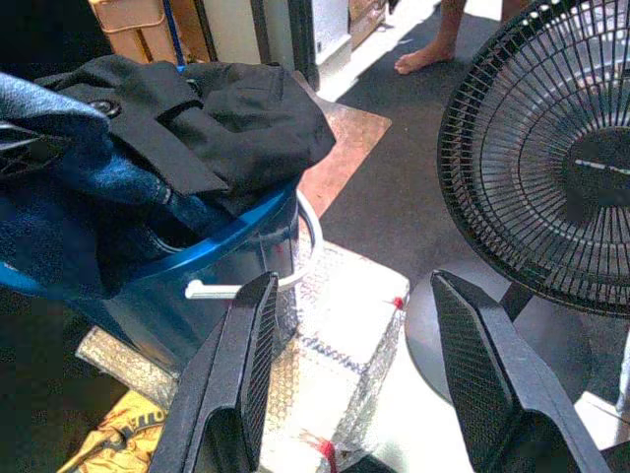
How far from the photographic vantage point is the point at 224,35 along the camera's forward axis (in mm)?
1042

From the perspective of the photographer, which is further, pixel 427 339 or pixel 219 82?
pixel 427 339

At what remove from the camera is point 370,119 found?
1070 millimetres

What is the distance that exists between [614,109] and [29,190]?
1.417 feet

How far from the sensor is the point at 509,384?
0.071m

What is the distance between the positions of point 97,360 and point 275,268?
1.085 feet

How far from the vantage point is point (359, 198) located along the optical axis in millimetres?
940

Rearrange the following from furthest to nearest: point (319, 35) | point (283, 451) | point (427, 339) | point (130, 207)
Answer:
point (319, 35) > point (427, 339) > point (283, 451) > point (130, 207)

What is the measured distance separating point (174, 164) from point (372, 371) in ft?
1.328

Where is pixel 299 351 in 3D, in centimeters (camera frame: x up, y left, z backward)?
(-15.9, 2.1, -53.0)

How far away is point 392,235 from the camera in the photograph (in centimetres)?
88.1

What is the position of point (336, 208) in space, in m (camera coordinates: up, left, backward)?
(0.053, -0.047, -0.930)

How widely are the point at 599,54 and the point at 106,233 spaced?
1.355 ft

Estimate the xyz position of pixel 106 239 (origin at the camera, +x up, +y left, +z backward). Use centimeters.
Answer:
(-0.5, 13.3, -25.4)

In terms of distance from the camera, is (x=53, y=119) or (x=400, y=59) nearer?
(x=53, y=119)

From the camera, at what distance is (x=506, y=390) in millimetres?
71

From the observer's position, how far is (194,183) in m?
0.238

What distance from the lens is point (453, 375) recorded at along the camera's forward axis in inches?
3.91

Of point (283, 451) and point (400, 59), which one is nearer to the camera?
point (283, 451)

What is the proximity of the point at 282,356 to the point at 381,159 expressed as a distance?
0.617 m

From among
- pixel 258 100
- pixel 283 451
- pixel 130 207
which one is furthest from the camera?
pixel 283 451

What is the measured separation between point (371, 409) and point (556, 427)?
0.555m

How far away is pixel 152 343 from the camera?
1.213ft
